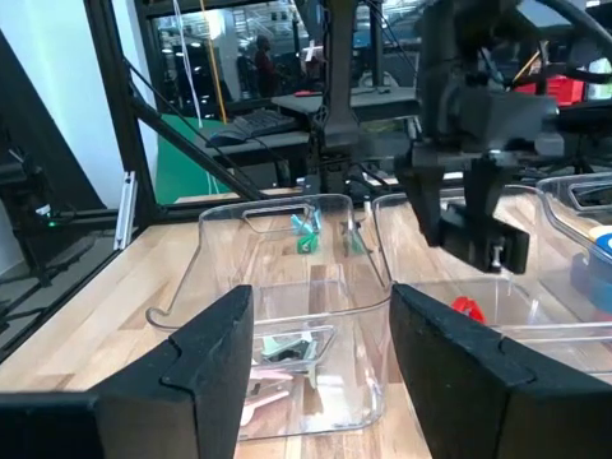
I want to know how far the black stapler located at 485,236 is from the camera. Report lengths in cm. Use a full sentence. The distance from the camera to the black stapler located at 485,236 is 36 cm.
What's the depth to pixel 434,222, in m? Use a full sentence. Looking through the camera, pixel 434,222 is about 0.38 m away.
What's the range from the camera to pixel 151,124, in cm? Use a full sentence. In this image, the depth of pixel 151,124 is roughly 70 cm.
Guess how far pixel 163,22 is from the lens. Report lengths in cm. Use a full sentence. Relative to the camera, pixel 163,22 sits at a depth of 330 cm.
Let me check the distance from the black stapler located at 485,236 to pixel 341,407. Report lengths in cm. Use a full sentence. The straight-line distance between the black stapler located at 485,236 and pixel 341,407 is 18 cm.
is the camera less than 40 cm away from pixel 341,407 yes
